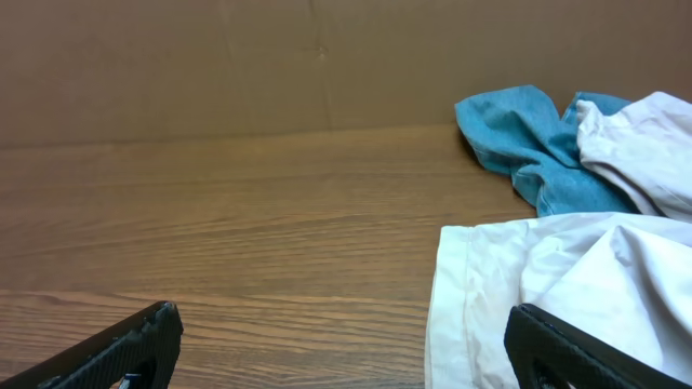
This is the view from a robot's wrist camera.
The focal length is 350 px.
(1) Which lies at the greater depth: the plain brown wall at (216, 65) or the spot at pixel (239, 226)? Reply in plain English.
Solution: Between the plain brown wall at (216, 65) and the spot at pixel (239, 226), the more distant from the lens is the plain brown wall at (216, 65).
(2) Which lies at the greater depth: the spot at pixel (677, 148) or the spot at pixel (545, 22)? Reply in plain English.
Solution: Between the spot at pixel (677, 148) and the spot at pixel (545, 22), the more distant from the lens is the spot at pixel (545, 22).
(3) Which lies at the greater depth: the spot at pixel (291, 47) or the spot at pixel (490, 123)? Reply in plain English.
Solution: Between the spot at pixel (291, 47) and the spot at pixel (490, 123), the more distant from the lens is the spot at pixel (291, 47).
